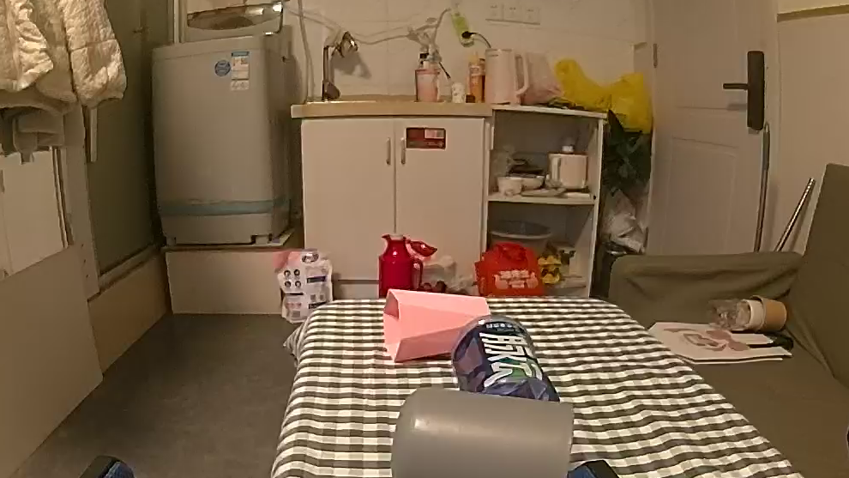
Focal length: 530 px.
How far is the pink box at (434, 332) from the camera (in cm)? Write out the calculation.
Real span ≈ 5.9 cm
Edges: (433, 356), (438, 294)
Apparent span = √((438 - 433)² + (356 - 294)²) = 62 px
Depth = focal length · real span / apparent span = 530 · 5.9 / 62 = 50.4 cm
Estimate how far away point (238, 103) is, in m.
1.761
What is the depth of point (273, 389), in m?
1.487
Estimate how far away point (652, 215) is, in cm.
203.1
